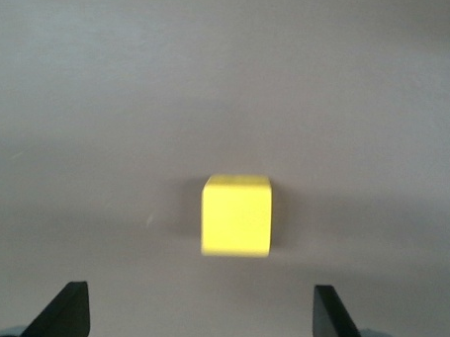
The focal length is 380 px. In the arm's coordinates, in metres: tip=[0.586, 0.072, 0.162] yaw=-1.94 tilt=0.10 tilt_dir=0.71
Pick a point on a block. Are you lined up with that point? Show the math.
Block: pixel (234, 202)
Where the gripper would land: (226, 227)
Gap right in the image ~ 0.006 m
Gap up in the image ~ 0.018 m
Image right, in the arm's axes = (cos(yaw), sin(yaw)) = (cos(-1.94), sin(-1.94)) = (-0.361, -0.933)
Image up, in the arm's axes = (-sin(yaw), cos(yaw)) = (0.933, -0.361)
Move = gap right * image right + gap up * image up = 0.006 * (-0.361, -0.933) + 0.018 * (0.933, -0.361) = (0.015, -0.012) m
Target = tip + move = (0.586, 0.072) + (0.015, -0.012) = (0.601, 0.060) m
Distance to move = sqrt(0.015**2 + (-0.012)**2) = 0.019 m
Lined up (within 0.02 m)? 0.019 < 0.02, so yes
